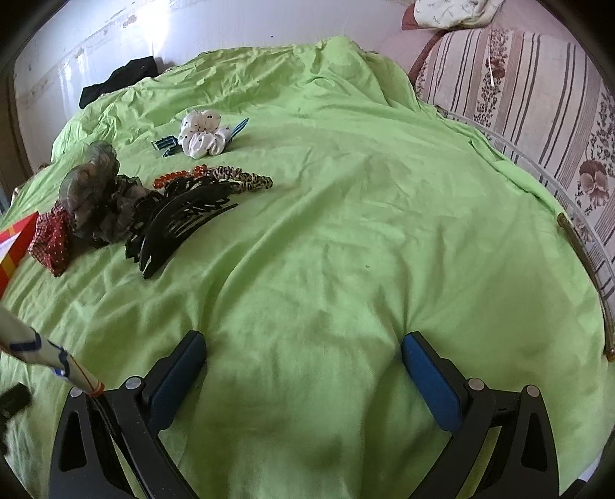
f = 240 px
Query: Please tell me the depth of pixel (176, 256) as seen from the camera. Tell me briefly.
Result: The z-distance from the camera to pixel (176, 256) is 14.5 cm.
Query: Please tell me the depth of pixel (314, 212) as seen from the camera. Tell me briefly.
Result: The z-distance from the camera to pixel (314, 212) is 17.4 cm.
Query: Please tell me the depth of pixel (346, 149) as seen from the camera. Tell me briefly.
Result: The z-distance from the camera to pixel (346, 149) is 26.6 cm.
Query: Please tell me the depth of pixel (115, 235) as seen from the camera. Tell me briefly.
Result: The z-distance from the camera to pixel (115, 235) is 15.5 cm.
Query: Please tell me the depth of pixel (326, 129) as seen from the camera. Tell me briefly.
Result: The z-distance from the camera to pixel (326, 129) is 33.1 cm.
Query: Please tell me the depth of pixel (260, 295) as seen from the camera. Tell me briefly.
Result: The z-distance from the camera to pixel (260, 295) is 12.3 cm.
